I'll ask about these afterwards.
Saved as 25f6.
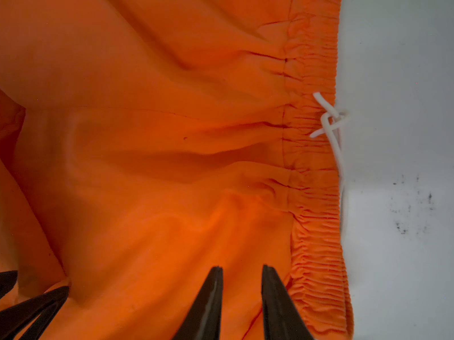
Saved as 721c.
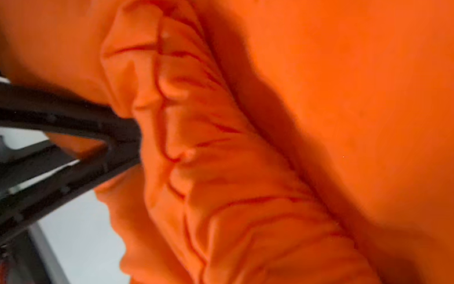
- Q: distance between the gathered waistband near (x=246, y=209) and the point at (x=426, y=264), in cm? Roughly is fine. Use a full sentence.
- The gathered waistband near (x=246, y=209) and the point at (x=426, y=264) sit about 5 centimeters from each other.
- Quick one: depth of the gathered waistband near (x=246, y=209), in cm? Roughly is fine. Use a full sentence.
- In camera coordinates, the gathered waistband near (x=246, y=209) has a depth of 10 centimeters.
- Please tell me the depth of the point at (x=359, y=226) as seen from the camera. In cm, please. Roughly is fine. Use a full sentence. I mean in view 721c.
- By my estimate, the point at (x=359, y=226) is 10 centimeters from the camera.
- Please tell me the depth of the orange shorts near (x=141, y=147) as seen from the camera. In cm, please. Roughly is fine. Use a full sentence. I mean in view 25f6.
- The orange shorts near (x=141, y=147) sit 17 centimeters from the camera.
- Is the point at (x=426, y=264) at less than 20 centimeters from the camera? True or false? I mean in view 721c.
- True
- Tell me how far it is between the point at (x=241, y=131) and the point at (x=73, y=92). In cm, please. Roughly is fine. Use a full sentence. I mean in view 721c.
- A string stretched from the point at (x=241, y=131) to the point at (x=73, y=92) would measure 7 centimeters.
